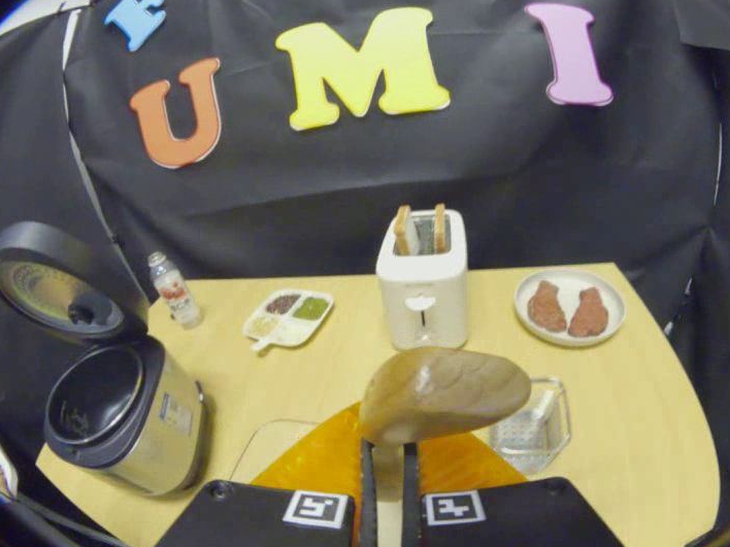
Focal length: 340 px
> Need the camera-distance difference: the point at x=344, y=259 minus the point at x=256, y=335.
around 24.8 cm
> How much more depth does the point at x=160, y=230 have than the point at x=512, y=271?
around 21.1 cm
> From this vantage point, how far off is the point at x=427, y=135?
around 64.8 cm
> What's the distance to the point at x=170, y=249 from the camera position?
around 87.8 cm
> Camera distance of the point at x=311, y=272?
around 86.9 cm
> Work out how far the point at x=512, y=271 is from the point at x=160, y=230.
around 93.8 cm
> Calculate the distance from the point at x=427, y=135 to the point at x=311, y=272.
around 48.4 cm
